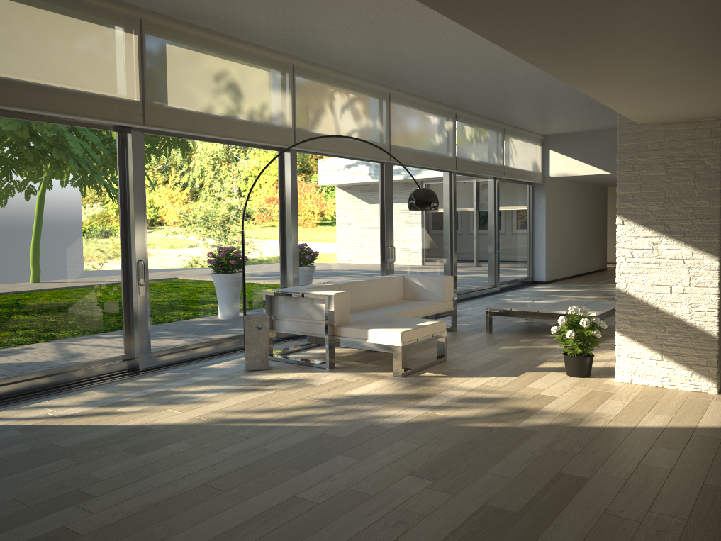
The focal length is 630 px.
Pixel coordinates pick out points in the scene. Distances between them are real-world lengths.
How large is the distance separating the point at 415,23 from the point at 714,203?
9.64 feet

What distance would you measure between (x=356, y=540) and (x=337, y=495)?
428mm

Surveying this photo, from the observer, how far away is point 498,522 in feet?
8.50

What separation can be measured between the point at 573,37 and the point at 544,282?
1103cm

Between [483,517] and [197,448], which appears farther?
[197,448]

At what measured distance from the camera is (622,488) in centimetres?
290

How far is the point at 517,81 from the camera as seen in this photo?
800cm

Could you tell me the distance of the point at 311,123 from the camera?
696cm

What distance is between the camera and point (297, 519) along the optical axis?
8.68 feet

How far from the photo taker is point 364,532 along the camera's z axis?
253 cm

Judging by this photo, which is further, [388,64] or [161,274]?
[388,64]

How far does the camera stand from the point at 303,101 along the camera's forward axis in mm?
6846

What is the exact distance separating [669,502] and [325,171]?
5.32 meters

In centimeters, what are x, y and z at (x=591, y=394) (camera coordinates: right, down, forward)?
(166, 89, 452)

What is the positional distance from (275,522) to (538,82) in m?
6.96

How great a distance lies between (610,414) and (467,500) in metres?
1.67

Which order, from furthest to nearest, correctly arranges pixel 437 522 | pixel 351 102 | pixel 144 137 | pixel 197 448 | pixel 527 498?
pixel 351 102 → pixel 144 137 → pixel 197 448 → pixel 527 498 → pixel 437 522

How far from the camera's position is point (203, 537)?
98.6 inches

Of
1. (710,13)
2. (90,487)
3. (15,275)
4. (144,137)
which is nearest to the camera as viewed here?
(710,13)

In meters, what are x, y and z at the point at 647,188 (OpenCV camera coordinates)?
(2.12, -0.60, 4.64)

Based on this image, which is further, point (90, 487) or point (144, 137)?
point (144, 137)

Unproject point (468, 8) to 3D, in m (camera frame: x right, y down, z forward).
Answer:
(0.36, -0.89, 2.12)

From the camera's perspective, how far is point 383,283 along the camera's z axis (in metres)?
7.04
